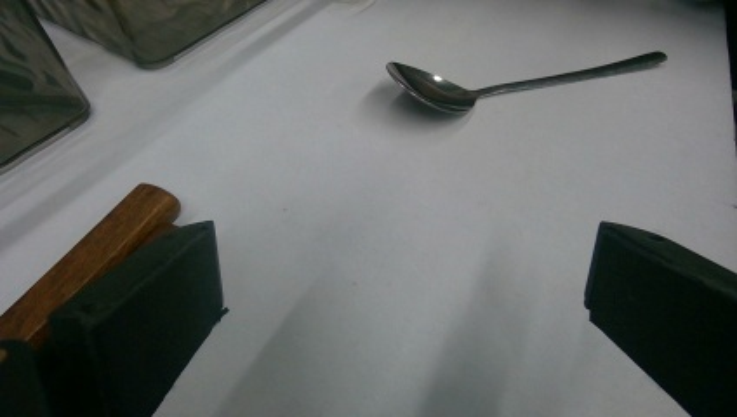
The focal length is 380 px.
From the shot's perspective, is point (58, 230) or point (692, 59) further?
point (692, 59)

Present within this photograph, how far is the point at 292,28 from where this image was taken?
217 mm

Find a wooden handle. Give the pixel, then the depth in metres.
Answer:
[96,252], 0.117 metres

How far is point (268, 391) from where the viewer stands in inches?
4.27

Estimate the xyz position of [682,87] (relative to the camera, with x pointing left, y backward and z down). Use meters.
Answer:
(-0.183, -0.218, -0.071)

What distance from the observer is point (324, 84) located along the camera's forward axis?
0.627ft

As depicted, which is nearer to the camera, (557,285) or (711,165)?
(557,285)

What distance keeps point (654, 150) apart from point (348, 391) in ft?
0.604

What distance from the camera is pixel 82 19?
182 millimetres

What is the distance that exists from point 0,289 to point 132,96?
9.6 centimetres

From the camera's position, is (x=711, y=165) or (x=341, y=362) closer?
(x=341, y=362)

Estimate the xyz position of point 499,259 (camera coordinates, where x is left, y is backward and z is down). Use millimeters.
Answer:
(-49, -141, 19)

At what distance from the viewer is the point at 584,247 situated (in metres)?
0.147

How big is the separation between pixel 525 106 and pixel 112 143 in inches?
7.65

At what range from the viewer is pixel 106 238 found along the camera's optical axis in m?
0.120

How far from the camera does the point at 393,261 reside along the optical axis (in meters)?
0.137

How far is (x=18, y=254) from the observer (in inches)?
4.94

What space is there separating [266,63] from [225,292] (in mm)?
127
